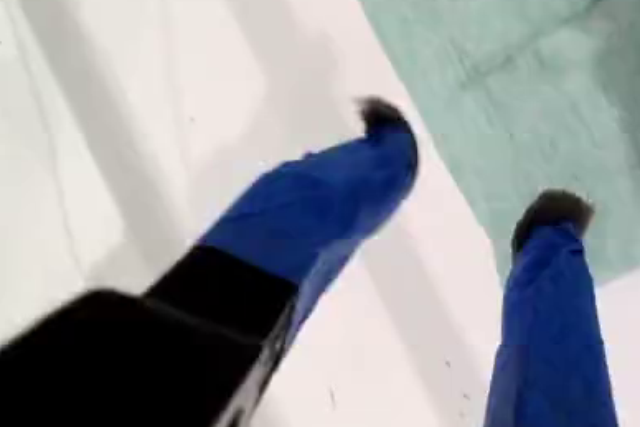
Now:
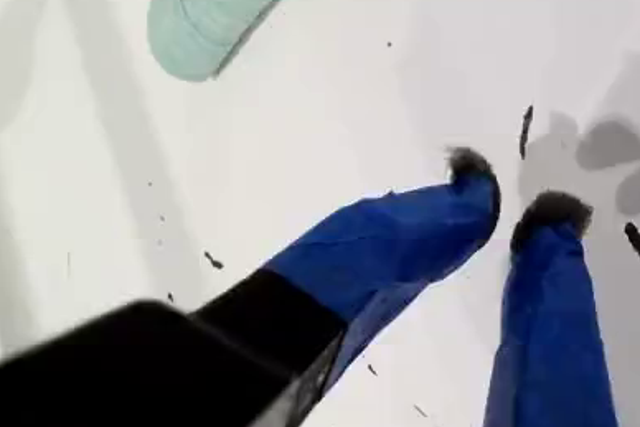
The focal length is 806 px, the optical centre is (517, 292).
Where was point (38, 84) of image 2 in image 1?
[373, 271]
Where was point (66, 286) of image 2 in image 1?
out of view
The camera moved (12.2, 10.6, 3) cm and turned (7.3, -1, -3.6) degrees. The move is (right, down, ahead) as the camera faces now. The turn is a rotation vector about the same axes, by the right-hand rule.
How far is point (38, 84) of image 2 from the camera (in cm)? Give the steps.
Same point in image 1: (373, 271)
Lens distortion: small
With the camera's turn undone = (373, 271) rotated by (-7.3, 1, 3.6) degrees = (385, 365)
Shift in x = 385 - 38 = 347 px
Pixels from centre = 385 - 517 = -132 px
Depth = (focal length * move right - pixels from centre * move ahead) / shift = (806 * 12.2 - (-132) * 3) / 347 = (9833.2 - (-396)) / 347 = 10229.2 / 347 = 29.5 cm
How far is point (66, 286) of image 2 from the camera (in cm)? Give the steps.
Same point in image 1: out of view, so can't triangulate
Estimated depth ~ 32.2 cm
